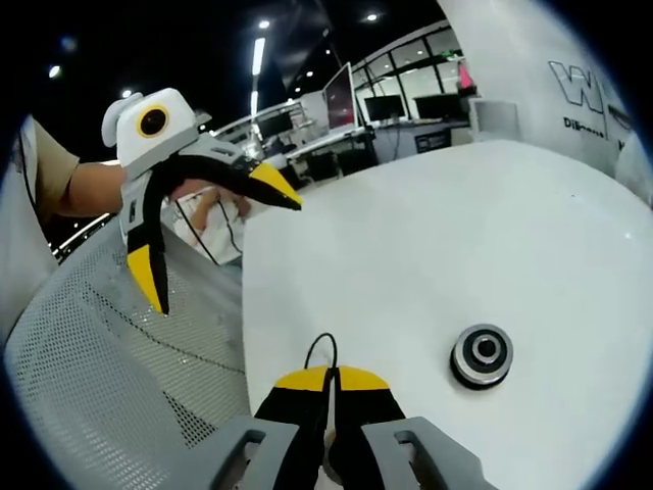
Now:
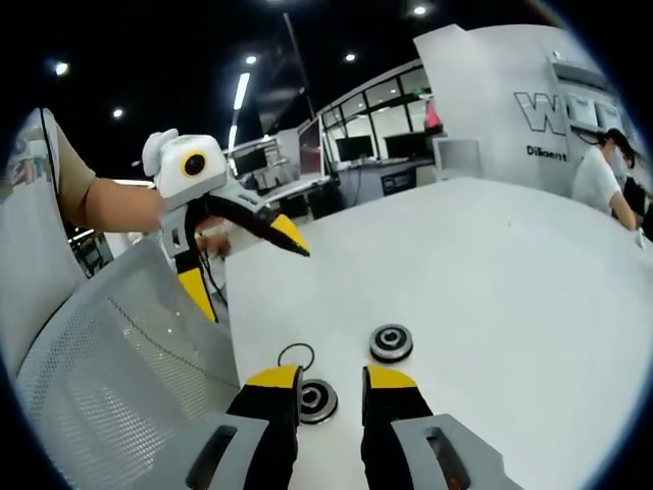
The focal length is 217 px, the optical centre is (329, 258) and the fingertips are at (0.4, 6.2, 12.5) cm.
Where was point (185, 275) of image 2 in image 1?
[134, 254]
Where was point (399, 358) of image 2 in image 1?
[491, 384]
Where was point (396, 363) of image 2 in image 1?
[483, 387]
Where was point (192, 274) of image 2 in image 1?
[141, 252]
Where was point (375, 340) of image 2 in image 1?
[463, 349]
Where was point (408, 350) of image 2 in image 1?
[504, 373]
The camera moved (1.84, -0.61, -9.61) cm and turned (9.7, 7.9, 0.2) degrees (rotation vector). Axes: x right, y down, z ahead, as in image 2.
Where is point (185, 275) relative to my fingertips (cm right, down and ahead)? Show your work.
Match in image 1: (134, 254)
Lens distortion: too large to triangulate
Depth by eye ≈ 14.8 cm
Right of the camera ≈ -11.7 cm
Down from the camera ≈ 1.3 cm
From the fingertips = (right, down, depth) - fingertips = (-11.7, 1.3, 14.8) - (0.4, 6.2, 12.5) = (-12.1, -4.9, 2.3) cm
Between the fingers? no
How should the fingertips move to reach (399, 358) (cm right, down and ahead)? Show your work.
Match in image 1: (491, 384)
Lens distortion: too large to triangulate
Depth by eye ≈ 17.8 cm
Right of the camera ≈ 6.5 cm
Down from the camera ≈ 9.3 cm
From the fingertips = (right, down, depth) - fingertips = (6.5, 9.3, 17.8) - (0.4, 6.2, 12.5) = (6.1, 3.1, 5.3) cm
Between the fingers? no
